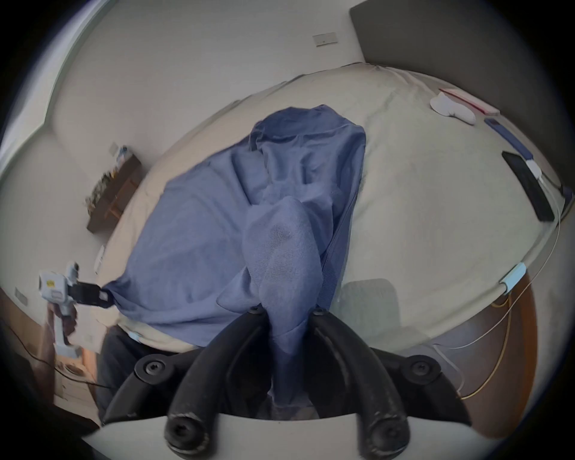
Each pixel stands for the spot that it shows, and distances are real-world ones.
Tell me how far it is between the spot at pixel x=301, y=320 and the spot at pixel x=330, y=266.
7cm
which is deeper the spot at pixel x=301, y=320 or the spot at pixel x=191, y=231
the spot at pixel x=191, y=231
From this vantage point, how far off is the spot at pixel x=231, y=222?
23cm
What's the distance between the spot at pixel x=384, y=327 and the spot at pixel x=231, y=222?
22cm
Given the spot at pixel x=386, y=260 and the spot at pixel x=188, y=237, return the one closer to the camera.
the spot at pixel x=386, y=260
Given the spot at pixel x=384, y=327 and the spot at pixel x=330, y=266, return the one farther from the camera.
the spot at pixel x=330, y=266
